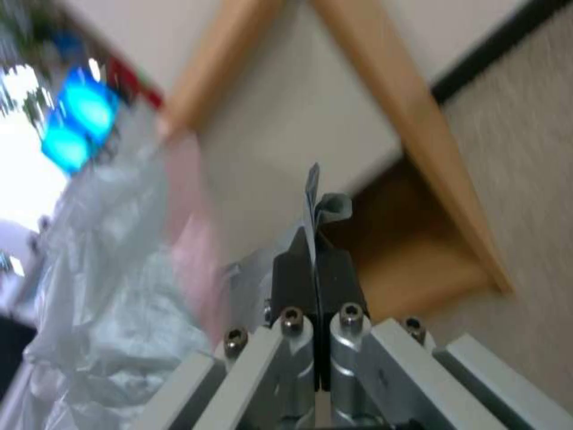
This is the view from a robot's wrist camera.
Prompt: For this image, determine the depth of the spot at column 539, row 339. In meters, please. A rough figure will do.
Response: The spot at column 539, row 339 sits about 0.37 m away.

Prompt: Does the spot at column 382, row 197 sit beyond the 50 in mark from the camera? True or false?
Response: false

